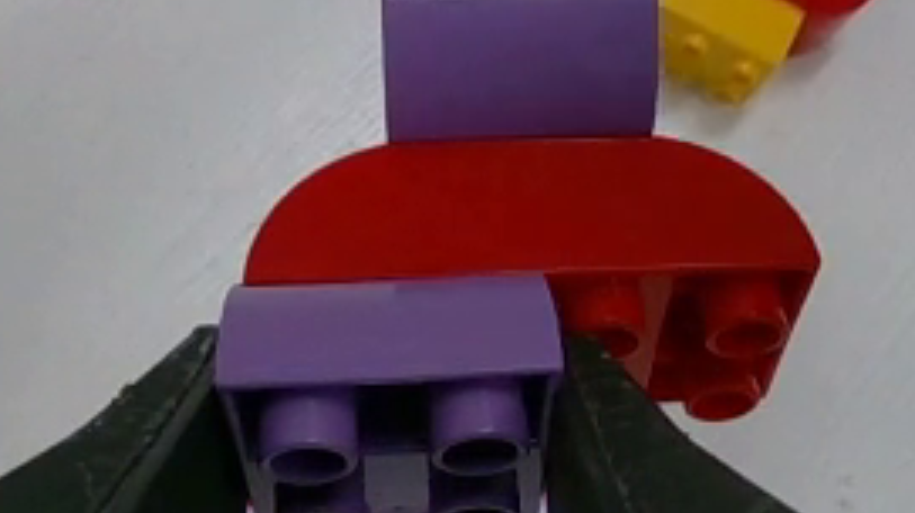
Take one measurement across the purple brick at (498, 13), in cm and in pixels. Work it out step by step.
Real span ≈ 3.1 cm
Endpoints: (384, 16), (657, 9)
Span in pixels = √((657 - 384)² + (16 - 9)²) = 273 px
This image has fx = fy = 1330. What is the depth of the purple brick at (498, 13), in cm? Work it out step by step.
Distance from the camera = focal length × real span / span in pixels = 1330 × 3.1 / 273 = 15.1 cm
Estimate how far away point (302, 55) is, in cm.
38.2
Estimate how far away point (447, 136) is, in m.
0.153
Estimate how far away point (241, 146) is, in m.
0.373
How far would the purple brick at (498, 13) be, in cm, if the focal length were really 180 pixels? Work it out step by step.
Distance from the camera = focal length × real span / span in pixels = 180 × 3.1 / 273 = 2.0 cm
